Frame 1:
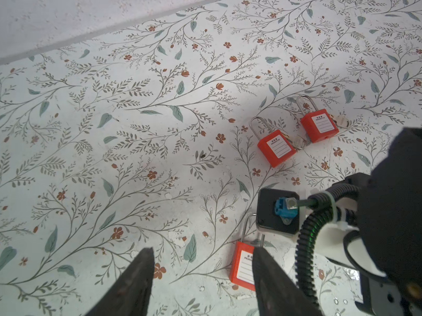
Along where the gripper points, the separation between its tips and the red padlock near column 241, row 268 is 7.8 centimeters.
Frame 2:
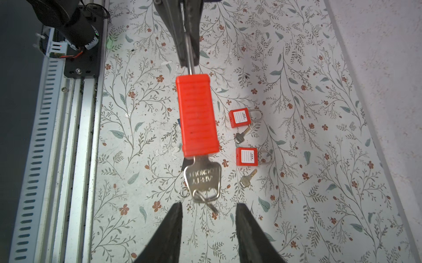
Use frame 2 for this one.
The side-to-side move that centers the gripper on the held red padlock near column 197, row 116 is 0.6 centimeters to the left.
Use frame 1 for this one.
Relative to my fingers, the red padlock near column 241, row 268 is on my right.
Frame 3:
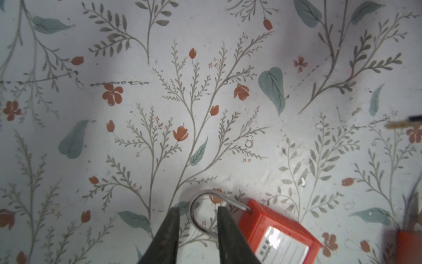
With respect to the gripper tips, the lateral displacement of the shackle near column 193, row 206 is 0.3 centimeters to the left.
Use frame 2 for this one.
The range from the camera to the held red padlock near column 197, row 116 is 8.8 centimeters.
